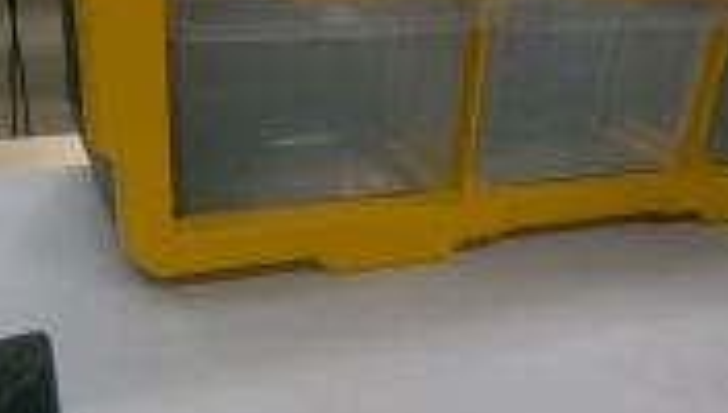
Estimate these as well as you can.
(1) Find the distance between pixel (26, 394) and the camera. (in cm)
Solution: About 8.6 cm from the camera.
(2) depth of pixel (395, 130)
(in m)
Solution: 0.356 m or so.
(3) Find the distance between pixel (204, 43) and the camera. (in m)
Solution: I'd say 0.316 m.
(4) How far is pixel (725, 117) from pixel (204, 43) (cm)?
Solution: Around 24.6 cm.
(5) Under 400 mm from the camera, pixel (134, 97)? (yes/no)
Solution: Yes.
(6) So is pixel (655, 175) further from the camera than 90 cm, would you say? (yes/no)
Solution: No.
